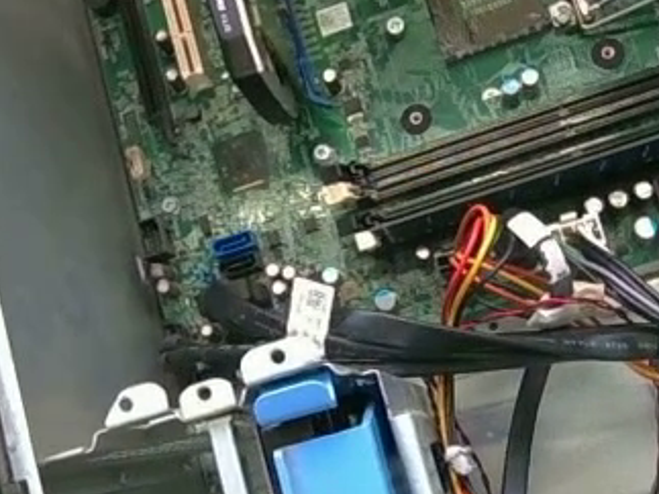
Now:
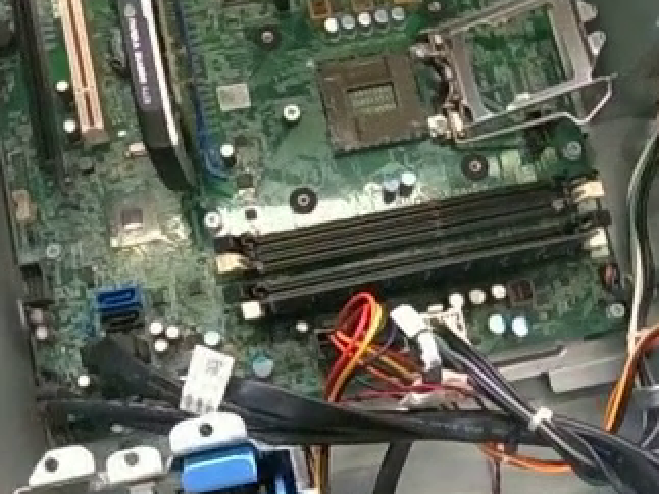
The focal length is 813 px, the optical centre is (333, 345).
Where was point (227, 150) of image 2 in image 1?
[329, 75]
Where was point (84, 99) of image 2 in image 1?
[182, 45]
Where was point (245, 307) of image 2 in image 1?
[359, 237]
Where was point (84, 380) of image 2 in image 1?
[207, 330]
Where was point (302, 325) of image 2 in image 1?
[423, 251]
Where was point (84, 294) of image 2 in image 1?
[203, 245]
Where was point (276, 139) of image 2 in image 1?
[382, 57]
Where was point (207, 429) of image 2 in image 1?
[279, 356]
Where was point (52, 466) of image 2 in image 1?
[126, 406]
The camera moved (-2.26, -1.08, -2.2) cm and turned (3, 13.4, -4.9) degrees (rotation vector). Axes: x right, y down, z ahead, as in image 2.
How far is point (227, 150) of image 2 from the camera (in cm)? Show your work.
In image 1: (329, 75)
Lens distortion: small
With the camera's turn undone = (329, 75) rotated by (-3, -13.4, 4.9) degrees = (159, 108)
Shift in x = 159 - 227 = -68 px
Pixels from centre = 159 - 333 = -174 px
Depth = (focal length * move right - pixels from centre * move ahead) / shift = (813 * (-2.26) - (-174) * (-2.2)) / (-68) = (-1837.38 - 382.8) / (-68) = -2220.18 / (-68) = 32.6 cm
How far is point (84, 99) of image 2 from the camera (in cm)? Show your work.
In image 1: (182, 45)
Lens distortion: small
With the camera's turn undone = (182, 45) rotated by (-3, -13.4, 4.9) degrees = (4, 53)
Shift in x = 4 - 84 = -80 px
Pixels from centre = 4 - 333 = -329 px
Depth = (focal length * move right - pixels from centre * move ahead) / shift = (813 * (-2.26) - (-329) * (-2.2)) / (-80) = (-1837.38 - 723.8) / (-80) = -2561.18 / (-80) = 32.0 cm
